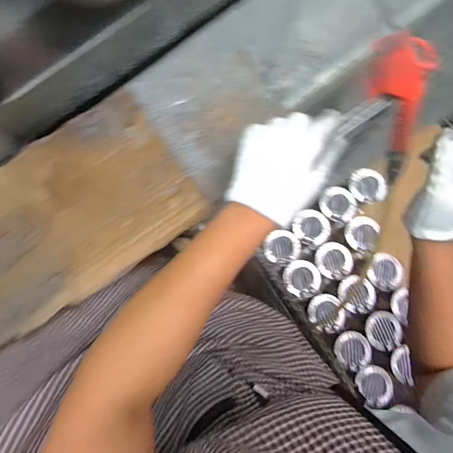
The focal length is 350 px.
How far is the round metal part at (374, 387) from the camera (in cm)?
83.6
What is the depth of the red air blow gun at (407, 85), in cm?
39.7
